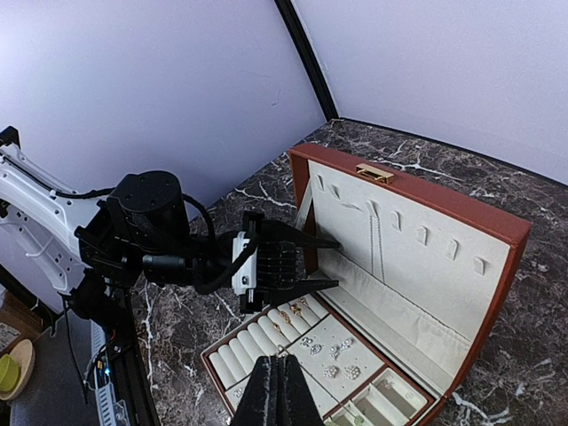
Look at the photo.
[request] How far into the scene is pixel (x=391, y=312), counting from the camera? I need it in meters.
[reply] 0.272m.
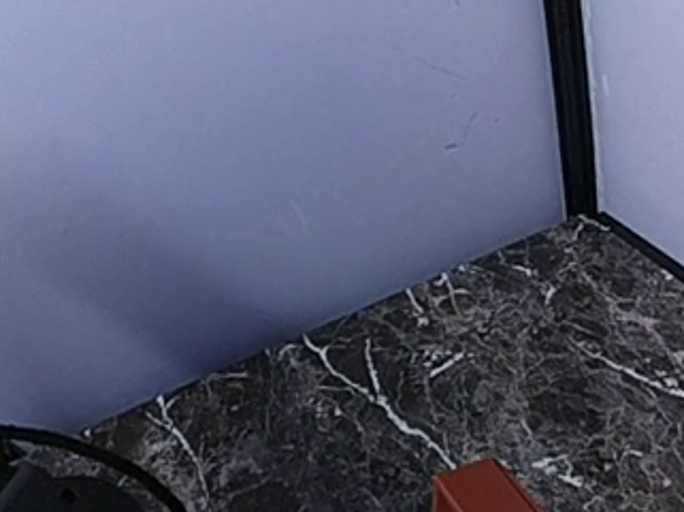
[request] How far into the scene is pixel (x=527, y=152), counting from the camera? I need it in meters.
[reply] 0.817m.
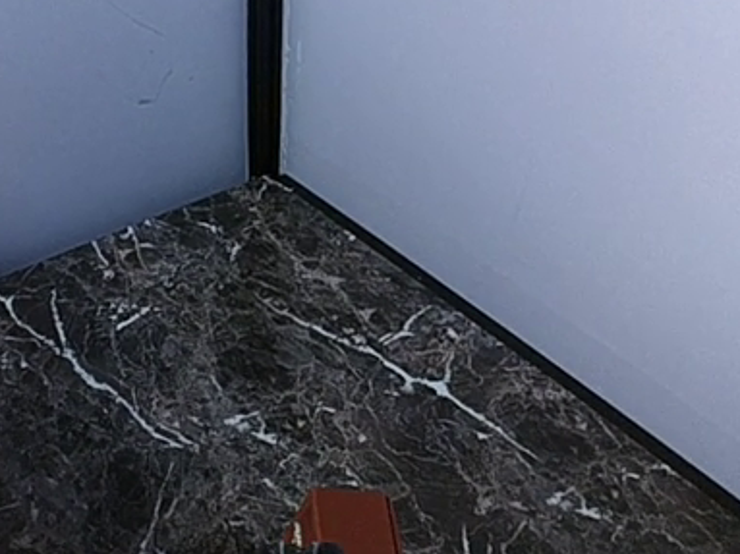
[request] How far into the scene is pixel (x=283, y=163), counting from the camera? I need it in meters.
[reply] 0.817m.
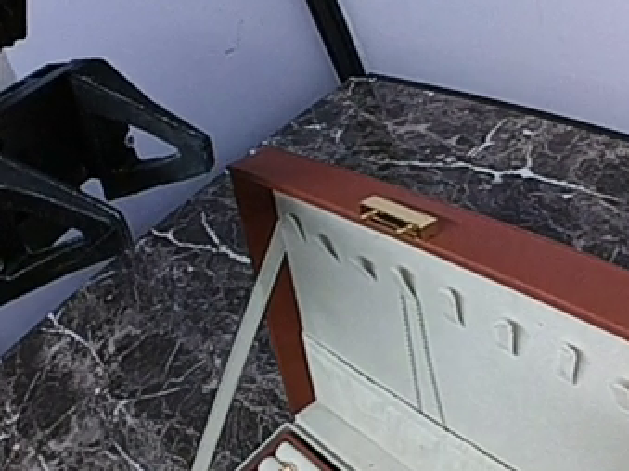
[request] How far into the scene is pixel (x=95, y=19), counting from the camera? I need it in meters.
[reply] 0.696m.
